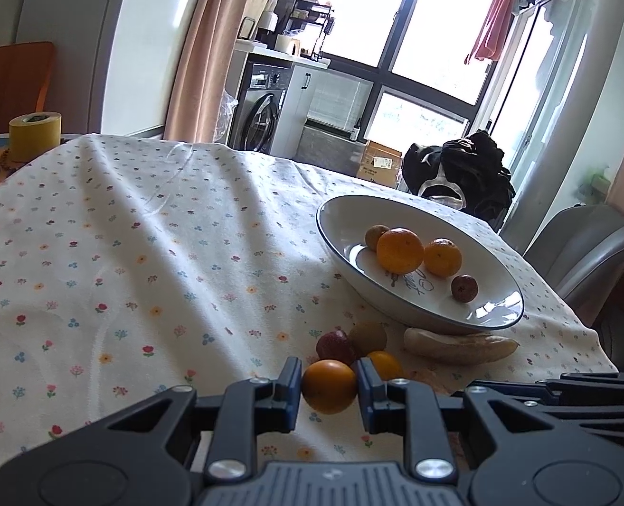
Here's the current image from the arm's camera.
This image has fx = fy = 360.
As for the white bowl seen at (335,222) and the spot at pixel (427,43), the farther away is the spot at pixel (427,43).
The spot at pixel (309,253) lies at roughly 32.0 centimetres from the camera.
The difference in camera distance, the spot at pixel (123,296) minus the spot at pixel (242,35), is -129.5 centimetres.
